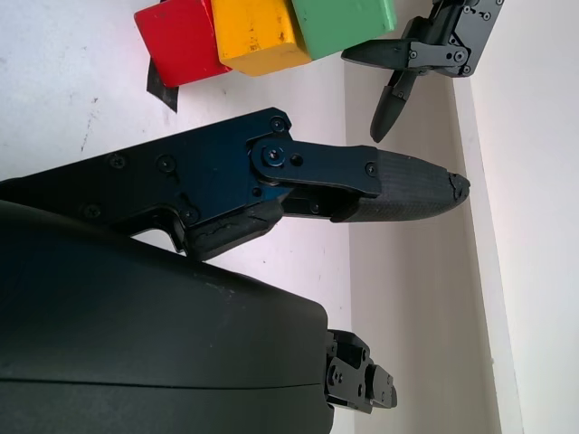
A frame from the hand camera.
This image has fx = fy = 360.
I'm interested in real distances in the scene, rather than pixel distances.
Going straight from the spot at pixel [114, 161] to the spot at pixel [495, 199] covers 64.8 cm.
Seen from the camera, the spot at pixel [495, 199] lies at a depth of 60.2 cm.
The camera's distance to the spot at pixel [289, 56] comes out to 21.7 cm.
From the lens, the spot at pixel [111, 160] is about 7.4 cm away.
A straight line from the spot at pixel [264, 102] to the spot at pixel [289, 56] would be 18.1 cm long.
For the spot at pixel [264, 102] versus the spot at pixel [127, 85], closer to the camera is the spot at pixel [127, 85].
In this image, the depth of the spot at pixel [137, 136] is roughly 21.1 cm.
